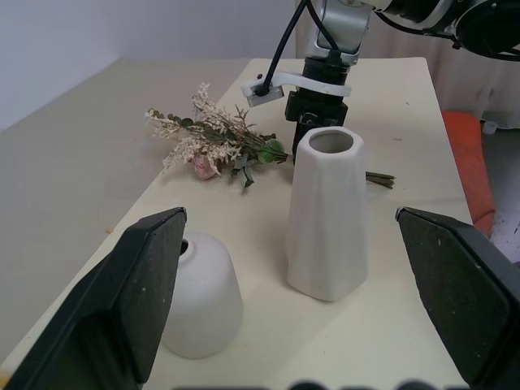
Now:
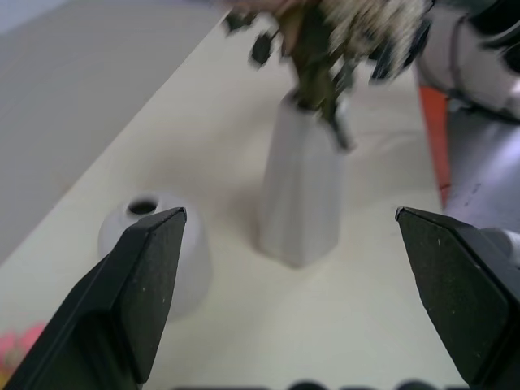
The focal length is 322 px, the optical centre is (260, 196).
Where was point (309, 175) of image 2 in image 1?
[329, 212]
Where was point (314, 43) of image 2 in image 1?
moved
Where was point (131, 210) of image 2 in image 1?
hidden
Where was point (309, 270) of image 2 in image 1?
[339, 306]
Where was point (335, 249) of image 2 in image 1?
[365, 284]
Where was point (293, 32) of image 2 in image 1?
moved
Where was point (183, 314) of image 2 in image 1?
[214, 352]
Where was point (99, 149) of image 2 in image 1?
[138, 195]
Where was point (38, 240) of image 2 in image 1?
hidden
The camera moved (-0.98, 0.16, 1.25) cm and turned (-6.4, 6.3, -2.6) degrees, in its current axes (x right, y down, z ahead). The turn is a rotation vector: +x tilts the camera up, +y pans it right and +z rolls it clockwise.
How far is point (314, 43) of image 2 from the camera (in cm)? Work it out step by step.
Match in image 1: it moved, so can't triangulate
Depth by eye ≈ 16.5 cm
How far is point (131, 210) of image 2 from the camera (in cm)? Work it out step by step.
Match in image 1: hidden, so can't triangulate
Depth by eye ≈ 20.2 cm
